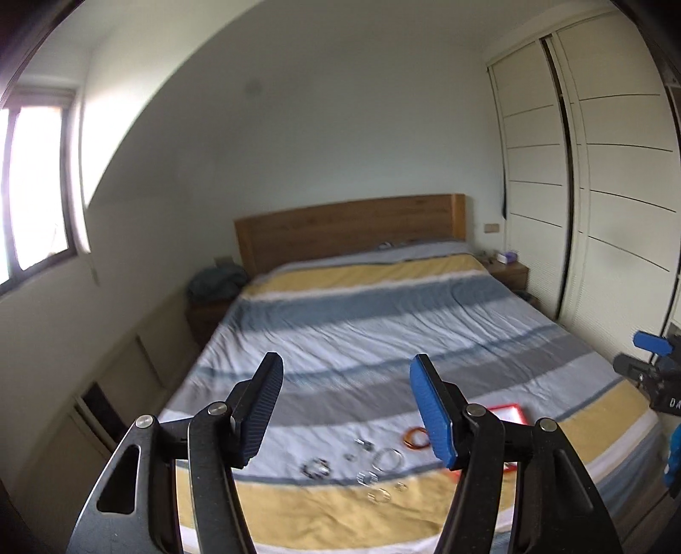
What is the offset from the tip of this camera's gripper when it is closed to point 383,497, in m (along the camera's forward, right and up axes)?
(0.327, 0.084, -0.439)

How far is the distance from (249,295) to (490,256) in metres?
2.036

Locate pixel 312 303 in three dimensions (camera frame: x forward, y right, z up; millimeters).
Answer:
(1473, -193, -73)

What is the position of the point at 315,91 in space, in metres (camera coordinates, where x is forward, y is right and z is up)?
(1.613, -0.241, 1.552)

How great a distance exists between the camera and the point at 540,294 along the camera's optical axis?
1.709 metres

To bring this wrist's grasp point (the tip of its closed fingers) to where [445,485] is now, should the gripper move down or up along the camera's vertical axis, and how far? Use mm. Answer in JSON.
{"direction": "down", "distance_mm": 416}

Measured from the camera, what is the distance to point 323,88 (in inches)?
63.37

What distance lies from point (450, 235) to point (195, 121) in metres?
2.379

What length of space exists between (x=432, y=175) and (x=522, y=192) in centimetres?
80.1

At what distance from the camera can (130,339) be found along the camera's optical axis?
1.128 m

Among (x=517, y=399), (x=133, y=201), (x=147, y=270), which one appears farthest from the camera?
(x=147, y=270)

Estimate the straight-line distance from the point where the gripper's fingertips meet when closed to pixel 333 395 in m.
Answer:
0.742

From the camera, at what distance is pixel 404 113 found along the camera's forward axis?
171.1 cm

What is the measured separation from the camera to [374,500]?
1.490 feet

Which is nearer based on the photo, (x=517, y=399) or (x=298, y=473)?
(x=298, y=473)

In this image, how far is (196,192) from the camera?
5.999 feet

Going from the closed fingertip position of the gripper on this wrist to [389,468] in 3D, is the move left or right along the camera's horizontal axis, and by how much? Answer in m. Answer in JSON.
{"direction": "right", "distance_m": 0.107}

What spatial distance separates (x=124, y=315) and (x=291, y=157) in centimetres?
160.9

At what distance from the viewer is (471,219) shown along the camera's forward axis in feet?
6.721

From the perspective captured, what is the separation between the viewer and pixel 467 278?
1.532 meters

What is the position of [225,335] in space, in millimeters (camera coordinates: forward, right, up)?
(1164, -583, -219)

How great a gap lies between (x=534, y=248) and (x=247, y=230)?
2328 millimetres

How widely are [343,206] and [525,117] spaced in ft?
5.538

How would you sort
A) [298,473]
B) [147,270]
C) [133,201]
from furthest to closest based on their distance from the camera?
[147,270] → [133,201] → [298,473]

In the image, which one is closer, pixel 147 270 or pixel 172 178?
pixel 147 270

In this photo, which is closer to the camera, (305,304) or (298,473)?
(298,473)

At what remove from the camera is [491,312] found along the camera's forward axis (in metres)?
1.154
